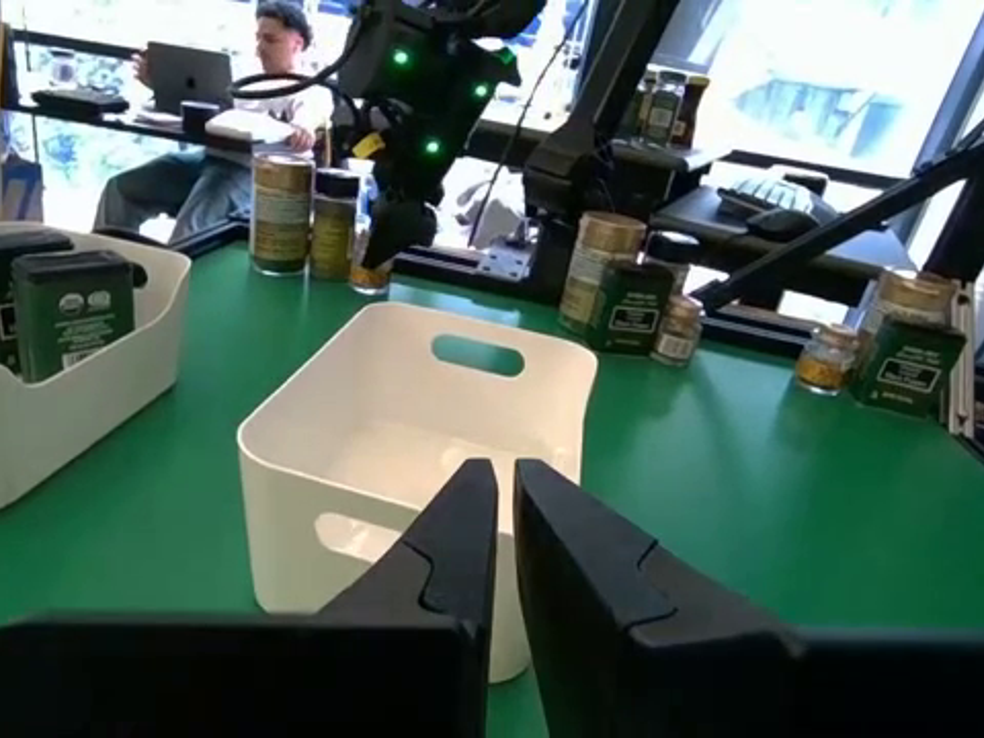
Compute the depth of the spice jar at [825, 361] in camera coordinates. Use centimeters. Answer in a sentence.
The z-distance from the camera to the spice jar at [825, 361] is 59.3 cm.

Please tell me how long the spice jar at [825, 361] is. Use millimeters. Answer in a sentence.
In the real world, the longest dimension of the spice jar at [825, 361] is about 65 mm.

